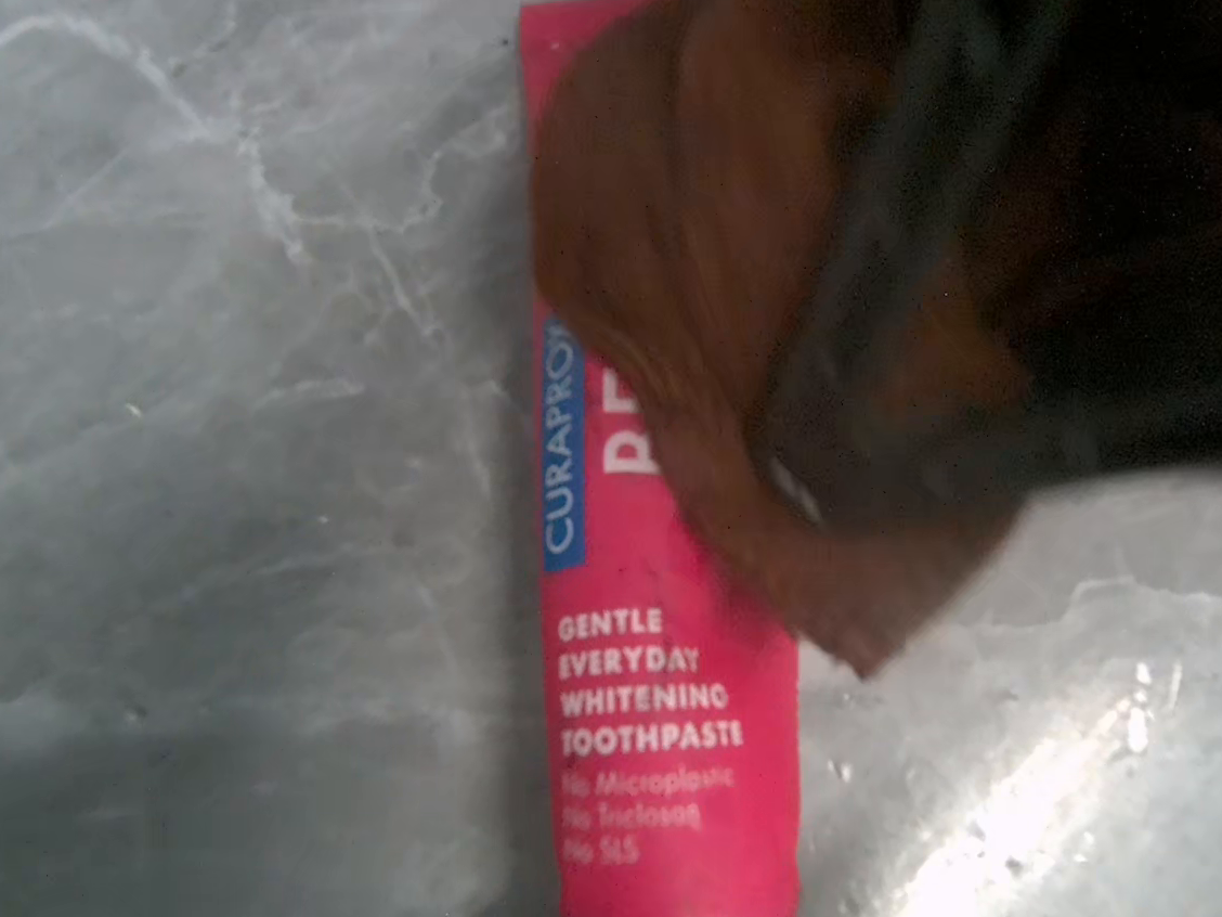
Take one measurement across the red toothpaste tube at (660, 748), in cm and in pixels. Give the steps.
Physical size ≈ 3.0 cm
Edges: (549, 753), (797, 743)
Size in the image = √((797 − 549)² + (753 − 743)²) = 248 px
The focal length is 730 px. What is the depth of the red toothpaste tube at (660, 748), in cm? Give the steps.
Distance = focal length × physical size ÷ size in the image = 730 × 3.0 ÷ 248 = 8.8 cm
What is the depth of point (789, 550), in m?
0.085
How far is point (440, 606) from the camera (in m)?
0.105
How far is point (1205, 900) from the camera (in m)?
0.104
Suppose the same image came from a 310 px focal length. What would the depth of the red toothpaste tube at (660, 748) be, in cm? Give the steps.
Distance = focal length × physical size ÷ size in the image = 310 × 3.0 ÷ 248 = 3.8 cm
